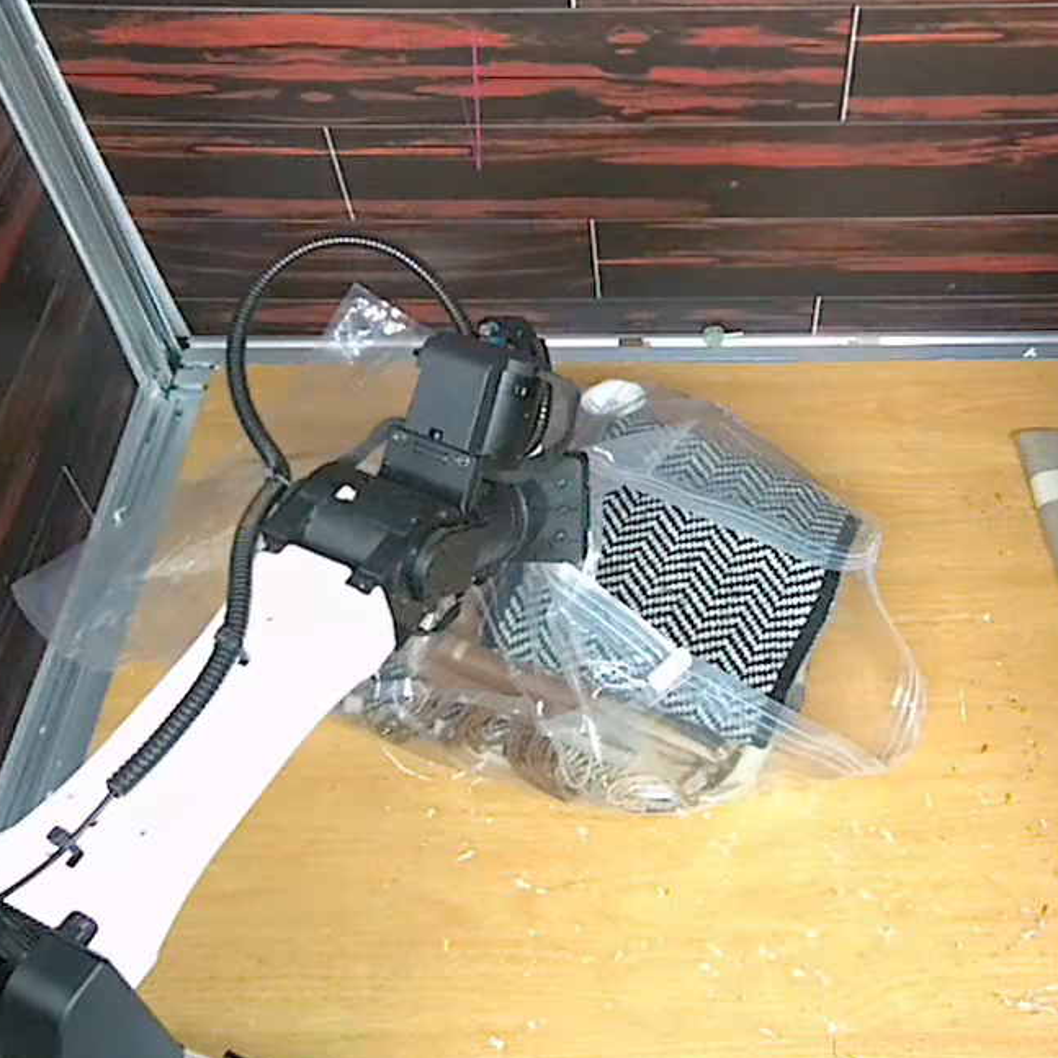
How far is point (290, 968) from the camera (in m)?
0.852
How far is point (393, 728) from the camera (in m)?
0.917
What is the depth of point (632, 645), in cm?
79.3
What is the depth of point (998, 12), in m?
0.959
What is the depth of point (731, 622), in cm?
88.0
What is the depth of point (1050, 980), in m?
0.844
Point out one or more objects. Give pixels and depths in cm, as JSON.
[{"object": "clear plastic vacuum bag", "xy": [725, 627], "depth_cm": 88.0}, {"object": "black white herringbone scarf", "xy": [707, 581], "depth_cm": 89.7}]
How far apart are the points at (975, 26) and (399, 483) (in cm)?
63.7
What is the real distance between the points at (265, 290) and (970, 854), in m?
0.641
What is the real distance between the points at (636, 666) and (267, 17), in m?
0.603
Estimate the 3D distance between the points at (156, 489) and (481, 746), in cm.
46.7
